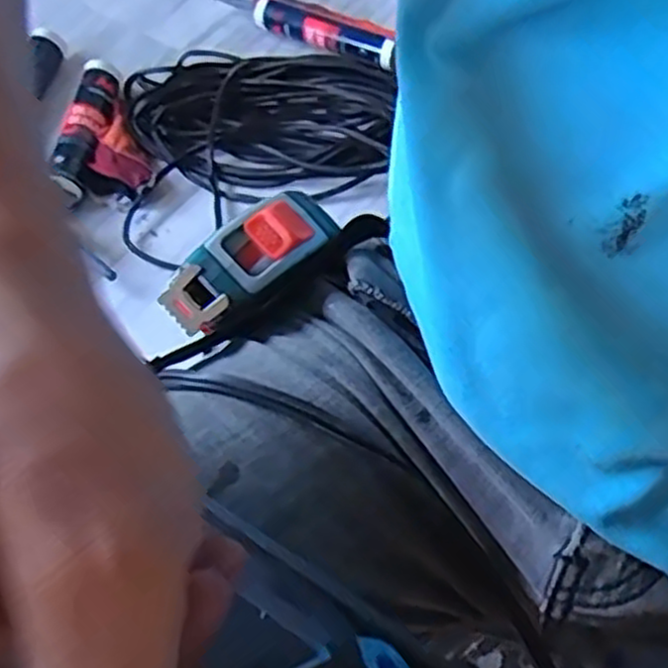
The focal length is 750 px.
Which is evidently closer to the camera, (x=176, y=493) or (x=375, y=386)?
(x=176, y=493)

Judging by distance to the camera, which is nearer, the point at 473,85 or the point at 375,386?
the point at 473,85

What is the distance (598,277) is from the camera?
0.701 feet

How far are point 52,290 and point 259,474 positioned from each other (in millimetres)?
150

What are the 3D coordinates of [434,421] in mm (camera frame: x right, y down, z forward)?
(42, 36, 305)

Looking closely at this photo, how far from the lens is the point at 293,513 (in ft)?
0.90

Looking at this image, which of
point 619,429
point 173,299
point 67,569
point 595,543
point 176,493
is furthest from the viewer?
point 173,299

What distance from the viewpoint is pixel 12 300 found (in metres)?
0.14

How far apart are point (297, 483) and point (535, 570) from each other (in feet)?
0.31

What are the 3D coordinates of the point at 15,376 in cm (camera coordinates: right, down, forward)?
(-5.1, 0.7, 12.8)

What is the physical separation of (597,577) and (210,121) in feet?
2.63

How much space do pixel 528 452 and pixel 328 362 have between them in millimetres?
95

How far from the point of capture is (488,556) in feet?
0.95

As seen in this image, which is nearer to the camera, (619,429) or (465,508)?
(619,429)

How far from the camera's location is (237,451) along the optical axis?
0.28 meters

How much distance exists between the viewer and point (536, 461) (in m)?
0.26

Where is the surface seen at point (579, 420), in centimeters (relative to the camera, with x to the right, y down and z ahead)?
(8.2, 2.9, 24.3)

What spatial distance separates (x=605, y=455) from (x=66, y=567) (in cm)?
18.5

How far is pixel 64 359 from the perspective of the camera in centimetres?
13.2

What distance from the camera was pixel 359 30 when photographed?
0.97 m

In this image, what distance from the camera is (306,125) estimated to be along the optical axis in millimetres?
925

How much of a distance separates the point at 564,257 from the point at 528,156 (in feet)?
0.11

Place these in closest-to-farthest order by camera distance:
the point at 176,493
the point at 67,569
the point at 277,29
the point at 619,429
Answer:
the point at 67,569 → the point at 176,493 → the point at 619,429 → the point at 277,29
